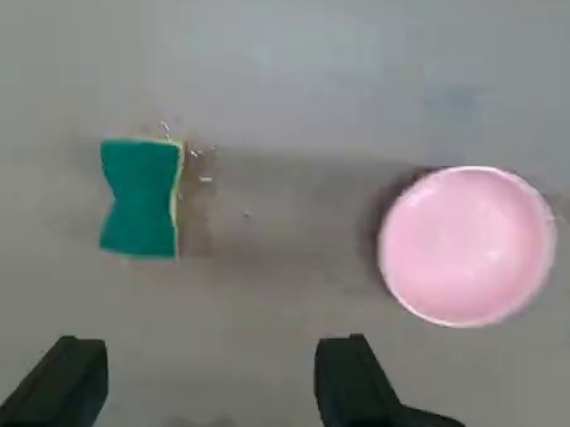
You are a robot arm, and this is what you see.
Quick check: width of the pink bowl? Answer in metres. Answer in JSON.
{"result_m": 0.139}
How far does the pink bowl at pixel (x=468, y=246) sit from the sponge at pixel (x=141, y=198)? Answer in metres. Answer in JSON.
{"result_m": 0.288}
